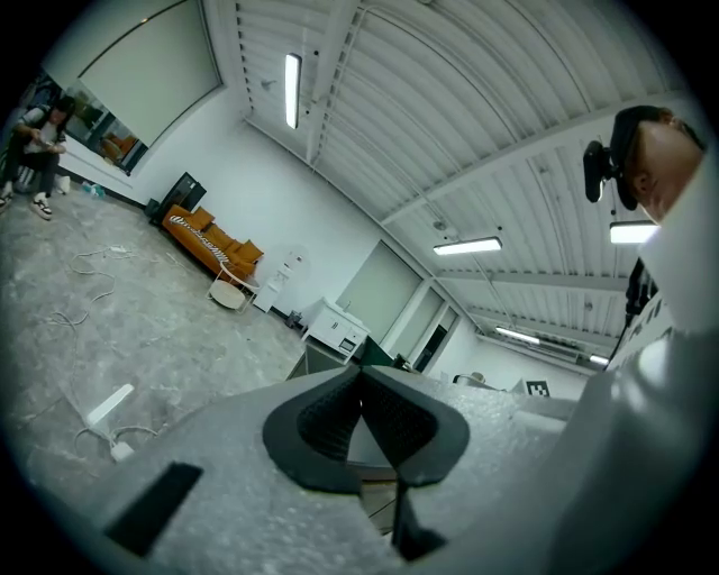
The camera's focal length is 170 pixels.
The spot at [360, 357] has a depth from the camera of 341 centimeters.
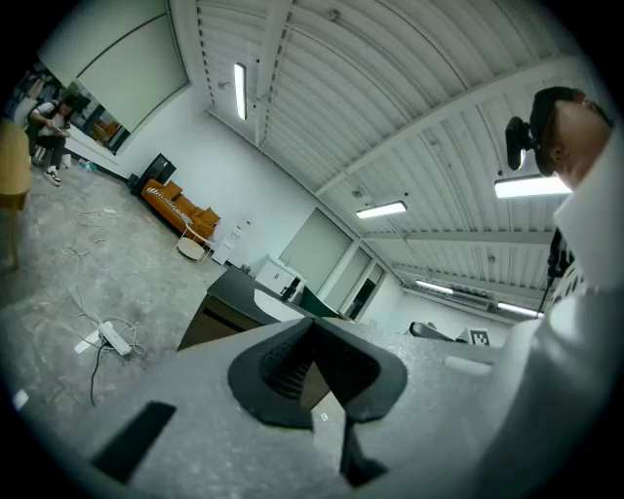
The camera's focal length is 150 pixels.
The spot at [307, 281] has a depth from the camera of 405 centimeters.
